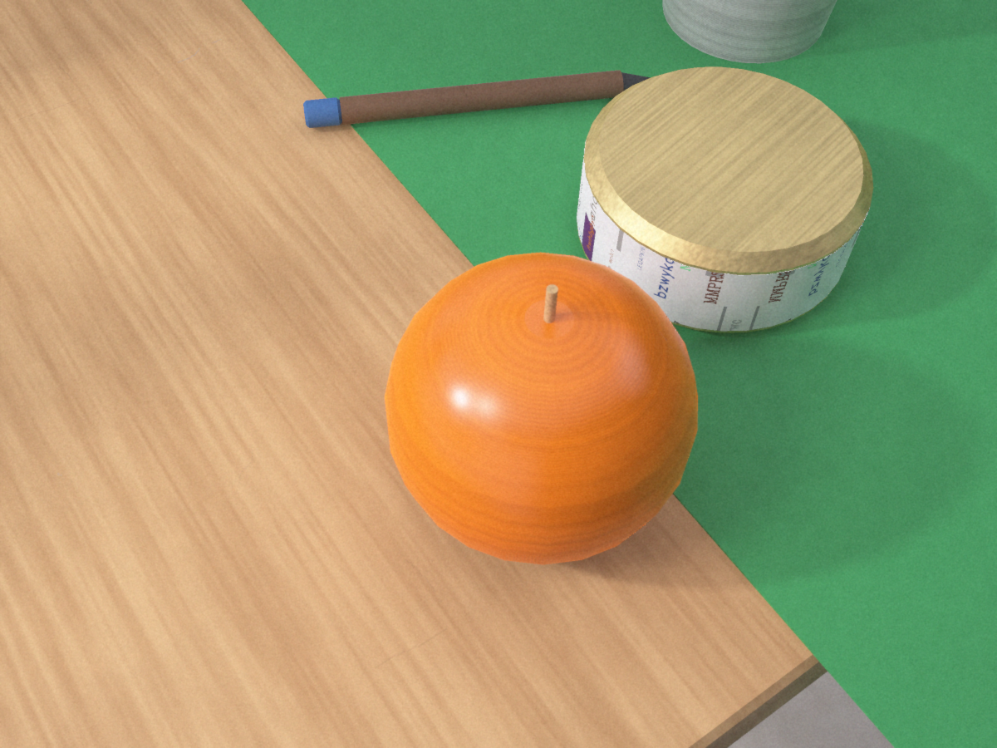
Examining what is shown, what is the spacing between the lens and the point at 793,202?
12.38 inches

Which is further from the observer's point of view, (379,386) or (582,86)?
(582,86)

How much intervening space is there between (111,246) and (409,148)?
0.331 ft

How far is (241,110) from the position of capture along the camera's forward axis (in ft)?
1.26

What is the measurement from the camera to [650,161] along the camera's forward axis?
32.3 centimetres

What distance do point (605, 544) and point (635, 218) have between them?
10.0 cm

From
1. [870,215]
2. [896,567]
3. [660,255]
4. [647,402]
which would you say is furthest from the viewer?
[870,215]

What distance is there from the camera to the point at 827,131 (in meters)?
0.33

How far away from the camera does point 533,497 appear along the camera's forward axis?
0.24m

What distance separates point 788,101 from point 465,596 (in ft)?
0.59

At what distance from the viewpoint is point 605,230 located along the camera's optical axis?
0.32 metres

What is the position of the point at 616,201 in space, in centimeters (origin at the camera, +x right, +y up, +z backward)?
(3.3, 4.9, -31.5)

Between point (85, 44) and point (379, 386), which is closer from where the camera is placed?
point (379, 386)

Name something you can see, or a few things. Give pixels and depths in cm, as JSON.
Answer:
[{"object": "can", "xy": [724, 196], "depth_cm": 31.5}]

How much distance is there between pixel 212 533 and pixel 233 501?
1.0 cm

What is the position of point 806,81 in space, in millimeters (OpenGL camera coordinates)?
(110, 104, -398)

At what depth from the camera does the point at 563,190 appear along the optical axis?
0.36 m

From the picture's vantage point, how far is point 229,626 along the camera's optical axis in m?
0.28
